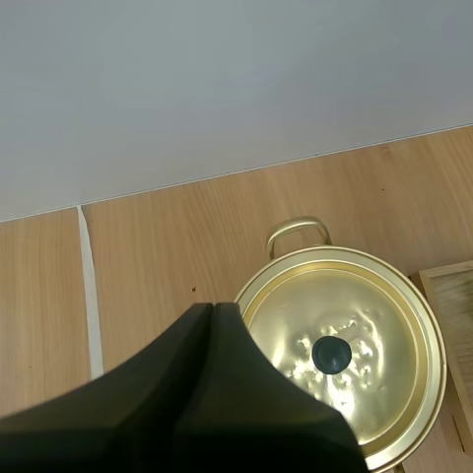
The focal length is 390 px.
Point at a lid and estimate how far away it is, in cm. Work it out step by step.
Location: (371, 326)
Edges: (279, 256), (433, 421)
Apparent span = √((433 - 279)² + (421 - 256)²) = 226 px
Real span ≈ 16.6 cm
Depth = focal length × real span / apparent span = 390 × 16.6 / 226 = 28.6 cm
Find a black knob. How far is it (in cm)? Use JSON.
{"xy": [331, 354], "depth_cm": 26.8}
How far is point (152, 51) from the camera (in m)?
0.24
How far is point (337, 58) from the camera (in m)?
0.28
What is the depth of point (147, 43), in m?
0.23
